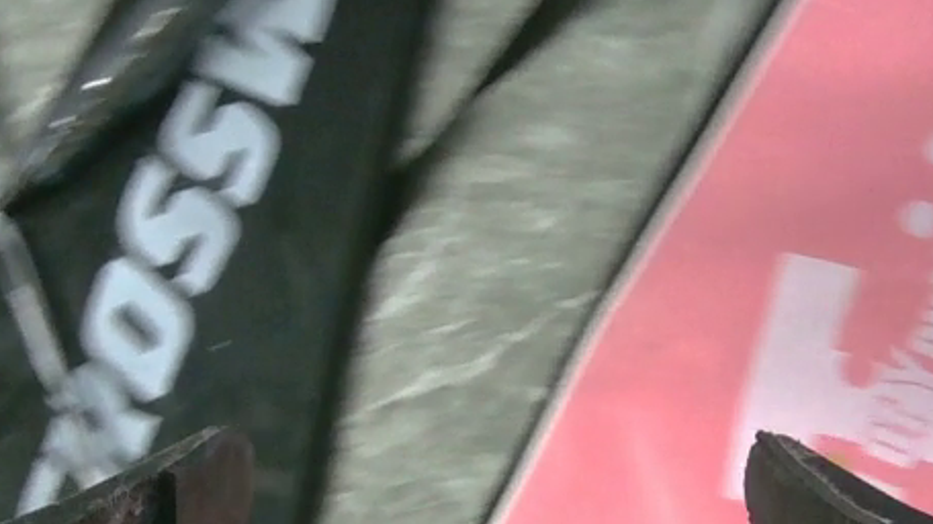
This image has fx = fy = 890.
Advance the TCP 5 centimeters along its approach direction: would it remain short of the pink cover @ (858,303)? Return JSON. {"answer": true}
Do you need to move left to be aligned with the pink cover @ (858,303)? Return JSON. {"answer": false}
